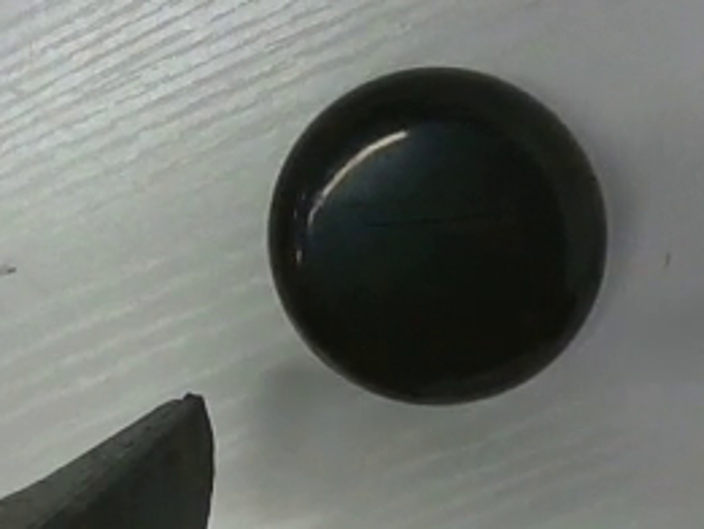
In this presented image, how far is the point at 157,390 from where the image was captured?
172mm

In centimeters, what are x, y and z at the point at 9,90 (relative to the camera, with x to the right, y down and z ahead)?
(-5.1, -2.6, 16.7)

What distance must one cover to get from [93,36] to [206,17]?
0.057ft

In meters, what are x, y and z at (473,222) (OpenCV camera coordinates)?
(0.017, -0.006, 0.146)

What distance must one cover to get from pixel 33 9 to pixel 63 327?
4.9cm

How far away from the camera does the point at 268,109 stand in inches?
6.44

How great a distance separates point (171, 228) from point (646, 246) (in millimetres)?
74

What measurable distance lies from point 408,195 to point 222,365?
0.045 m

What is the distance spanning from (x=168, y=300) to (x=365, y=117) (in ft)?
0.150

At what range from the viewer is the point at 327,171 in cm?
14.8

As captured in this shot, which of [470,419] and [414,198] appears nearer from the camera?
[414,198]

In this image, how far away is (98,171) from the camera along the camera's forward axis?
0.550 feet

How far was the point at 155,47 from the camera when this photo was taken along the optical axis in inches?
6.46

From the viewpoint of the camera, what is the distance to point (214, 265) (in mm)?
168

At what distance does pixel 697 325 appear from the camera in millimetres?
161

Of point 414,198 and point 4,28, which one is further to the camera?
point 4,28

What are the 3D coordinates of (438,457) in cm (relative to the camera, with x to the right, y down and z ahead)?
(1.4, 3.1, 16.8)

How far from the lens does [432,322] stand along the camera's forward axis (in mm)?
148

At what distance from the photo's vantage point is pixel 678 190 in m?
0.158
